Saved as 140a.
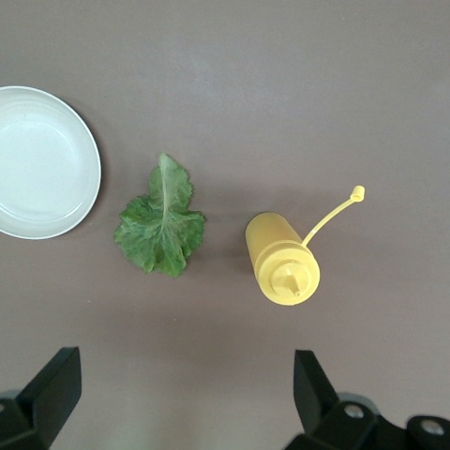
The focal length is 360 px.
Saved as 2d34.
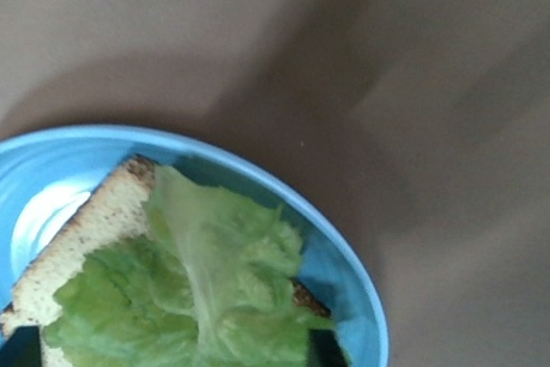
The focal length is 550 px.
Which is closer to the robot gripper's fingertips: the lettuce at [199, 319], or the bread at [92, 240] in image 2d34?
the lettuce
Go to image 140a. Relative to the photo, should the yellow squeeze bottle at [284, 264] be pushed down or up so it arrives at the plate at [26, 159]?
up
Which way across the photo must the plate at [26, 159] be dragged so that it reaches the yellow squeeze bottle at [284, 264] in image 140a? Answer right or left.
right
